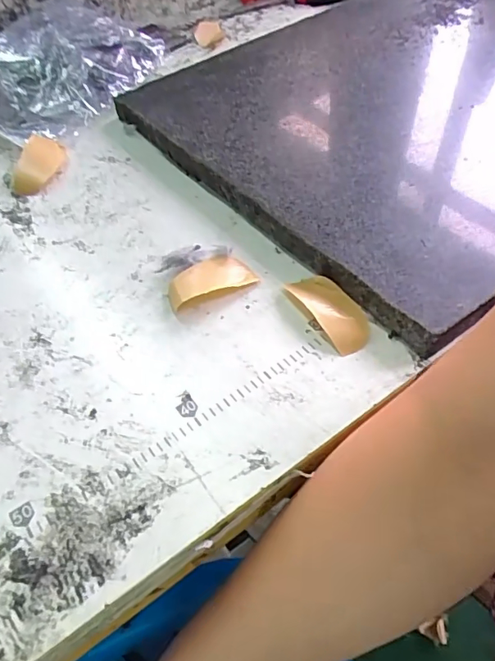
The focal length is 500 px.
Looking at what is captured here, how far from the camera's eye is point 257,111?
1.464ft

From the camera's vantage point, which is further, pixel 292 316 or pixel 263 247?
pixel 263 247

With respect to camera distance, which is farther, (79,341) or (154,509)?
(79,341)

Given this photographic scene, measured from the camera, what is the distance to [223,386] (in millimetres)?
299

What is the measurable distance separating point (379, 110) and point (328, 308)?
8.82 inches

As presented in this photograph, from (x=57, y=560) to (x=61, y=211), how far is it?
27.5 centimetres

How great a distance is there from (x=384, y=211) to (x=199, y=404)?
19.2cm

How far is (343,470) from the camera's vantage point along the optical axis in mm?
251

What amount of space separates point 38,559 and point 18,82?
439 millimetres

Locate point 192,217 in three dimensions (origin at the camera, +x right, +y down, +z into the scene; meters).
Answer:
(-0.044, -0.090, 0.398)

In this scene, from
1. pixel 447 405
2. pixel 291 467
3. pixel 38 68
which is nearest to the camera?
pixel 447 405

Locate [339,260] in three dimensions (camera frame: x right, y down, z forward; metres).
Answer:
(0.061, -0.046, 0.330)

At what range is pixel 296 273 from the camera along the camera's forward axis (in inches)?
13.92

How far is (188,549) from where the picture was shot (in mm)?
246

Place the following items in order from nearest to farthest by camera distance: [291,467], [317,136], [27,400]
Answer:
[291,467] < [27,400] < [317,136]

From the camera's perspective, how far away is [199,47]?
0.594 metres

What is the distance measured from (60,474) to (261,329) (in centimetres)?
14.6

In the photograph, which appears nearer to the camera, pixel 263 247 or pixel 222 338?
pixel 222 338

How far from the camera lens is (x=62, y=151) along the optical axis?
0.455m

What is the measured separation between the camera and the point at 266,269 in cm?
35.7

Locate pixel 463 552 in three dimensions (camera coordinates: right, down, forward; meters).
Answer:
(0.101, 0.104, 0.235)

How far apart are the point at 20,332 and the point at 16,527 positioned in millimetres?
132

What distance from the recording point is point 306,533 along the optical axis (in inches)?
9.78
